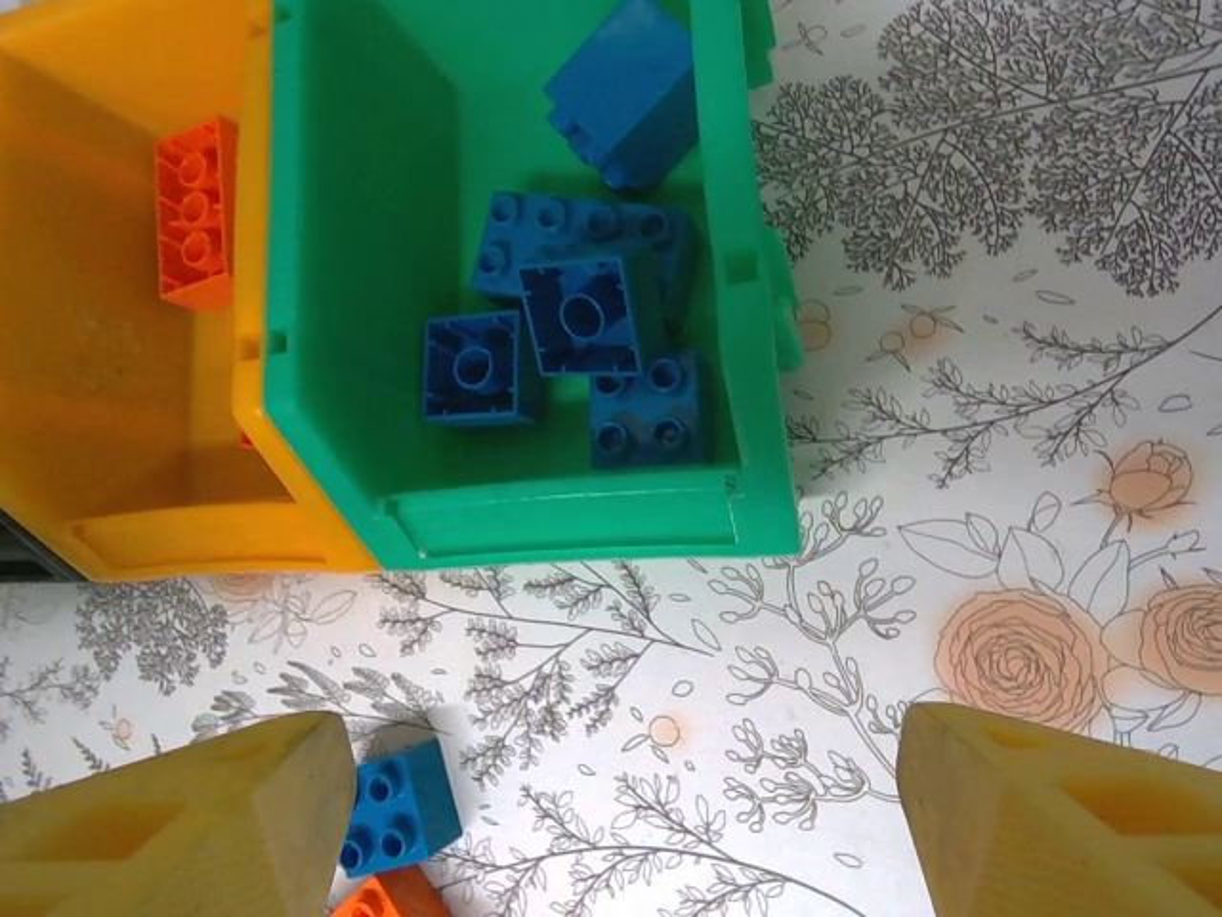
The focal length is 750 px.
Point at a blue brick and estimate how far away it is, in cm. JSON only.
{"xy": [398, 807], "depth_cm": 22.3}
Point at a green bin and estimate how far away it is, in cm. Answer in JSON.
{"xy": [573, 522], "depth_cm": 19.2}
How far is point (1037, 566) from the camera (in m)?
0.190
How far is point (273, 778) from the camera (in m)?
0.074
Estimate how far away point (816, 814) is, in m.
0.202
